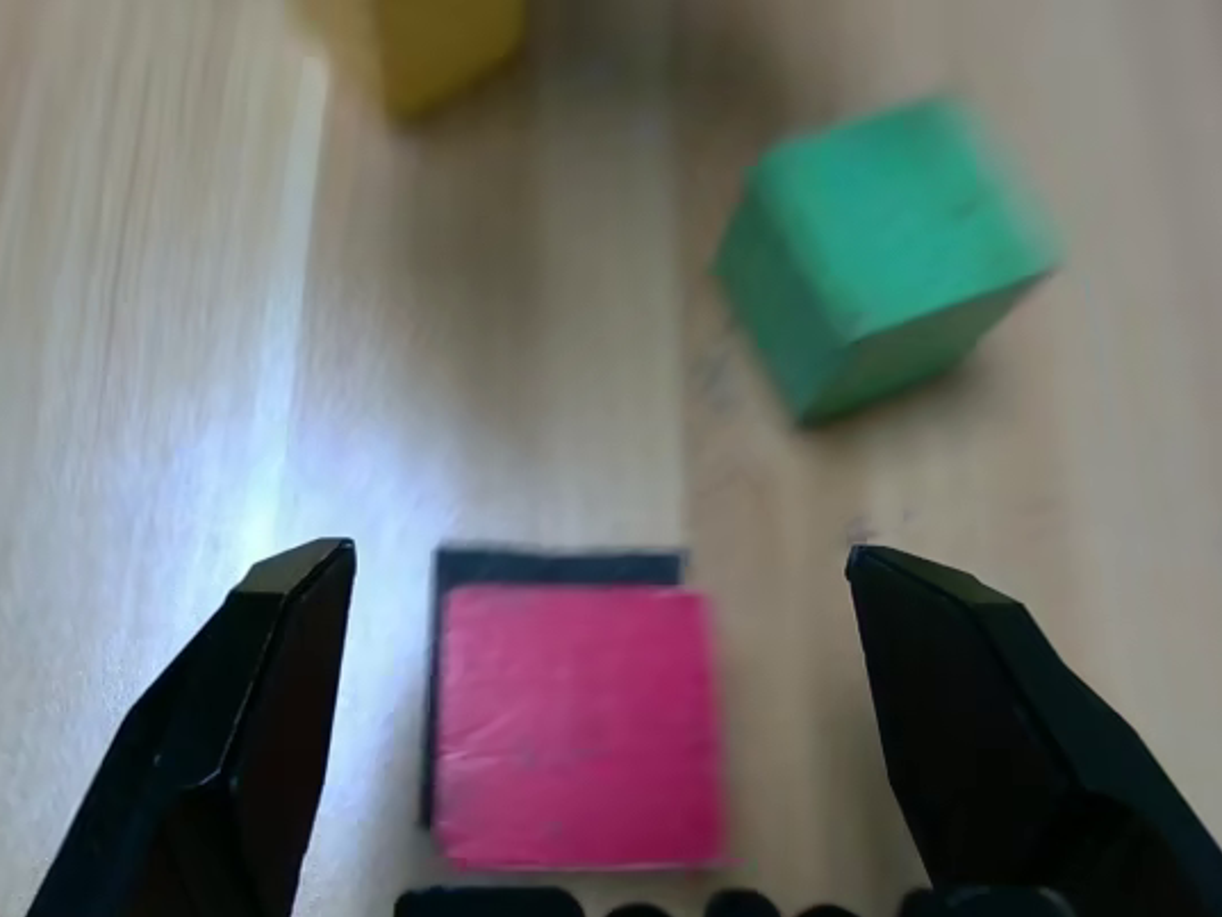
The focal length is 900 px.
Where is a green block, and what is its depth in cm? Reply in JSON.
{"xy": [886, 240], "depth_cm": 16.3}
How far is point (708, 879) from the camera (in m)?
0.16
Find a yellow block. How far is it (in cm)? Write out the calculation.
Pixel: (419, 42)
Endpoints: (331, 51), (515, 51)
Apparent size = 515 - 331 = 184 px
True size: about 4.3 cm
Distance = focal length * true size / apparent size = 900 * 4.3 / 184 = 21.0 cm
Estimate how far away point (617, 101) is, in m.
0.21
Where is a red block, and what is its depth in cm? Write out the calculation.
Pixel: (576, 690)
Endpoints: (579, 588), (579, 868)
Apparent size = 868 - 588 = 280 px
True size: about 4.0 cm
Distance = focal length * true size / apparent size = 900 * 4.0 / 280 = 12.9 cm
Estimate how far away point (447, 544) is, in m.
0.18
